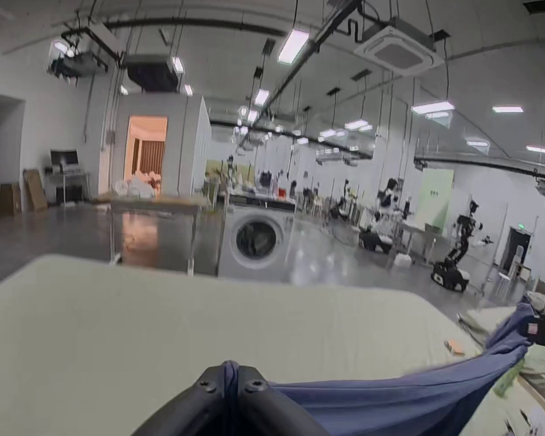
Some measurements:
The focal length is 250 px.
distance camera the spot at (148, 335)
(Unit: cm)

52.9

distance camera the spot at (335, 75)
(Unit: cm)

783.5

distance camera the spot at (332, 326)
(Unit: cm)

77.0

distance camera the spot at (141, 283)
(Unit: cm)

78.9

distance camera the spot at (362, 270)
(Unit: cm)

350.4

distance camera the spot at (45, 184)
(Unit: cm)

387.4

